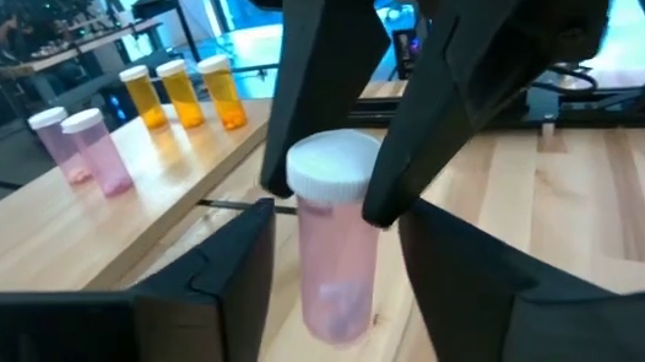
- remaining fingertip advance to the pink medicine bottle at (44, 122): 19.7 centimetres
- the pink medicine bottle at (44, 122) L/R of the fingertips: Left
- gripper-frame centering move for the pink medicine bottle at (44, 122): 20.8 centimetres to the left; 3.3 centimetres down
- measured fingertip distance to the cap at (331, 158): 1.8 centimetres
